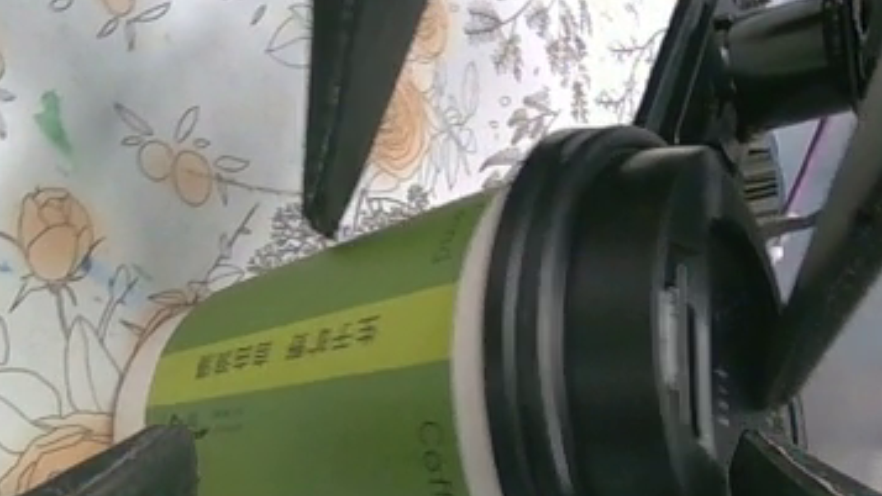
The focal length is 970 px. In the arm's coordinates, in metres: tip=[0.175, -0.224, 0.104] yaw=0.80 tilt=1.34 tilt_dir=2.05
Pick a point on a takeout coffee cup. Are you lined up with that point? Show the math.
Takeout coffee cup: at (468, 418)
Spot straight below the gripper: (463, 451)
Error right in the image ≈ -0.013 m
Error up in the image ≈ 0.001 m
Image right, in the arm's axes = (cos(yaw), sin(yaw)) = (cos(0.80), sin(0.80)) = (0.697, 0.717)
Image up, in the arm's axes = (-sin(yaw), cos(yaw)) = (-0.717, 0.697)
Move = error right * image right + error up * image up = -0.013 * (0.697, 0.717) + 0.001 * (-0.717, 0.697) = (-0.010, -0.009) m
Target = tip + move = (0.175, -0.224) + (-0.010, -0.009) = (0.165, -0.233) m
Length of the move = sqrt((-0.010)^2 + (-0.009)^2) = 0.013 m
Lined up (within 0.02 m)? 0.013 < 0.02, so yes
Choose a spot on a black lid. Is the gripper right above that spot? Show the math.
Black lid: at (631, 289)
Spot straight below the gripper: (463, 451)
Error right in the image ≈ -0.009 m (measured parallel to the ground, though from here the point appears right of the landing spot)
Error up in the image ≈ 0.016 m
Image right, in the arm's axes = (cos(yaw), sin(yaw)) = (cos(0.80), sin(0.80)) = (0.697, 0.717)
Image up, in the arm's axes = (-sin(yaw), cos(yaw)) = (-0.717, 0.697)
Move = error right * image right + error up * image up = -0.009 * (0.697, 0.717) + 0.016 * (-0.717, 0.697) = (-0.018, 0.005) m
Target = tip + move = (0.175, -0.224) + (-0.018, 0.005) = (0.157, -0.219) m
Length of the move = sqrt((-0.018)^2 + 0.005^2) = 0.019 m
Lined up (within 0.02 m)? 0.019 < 0.02, so yes
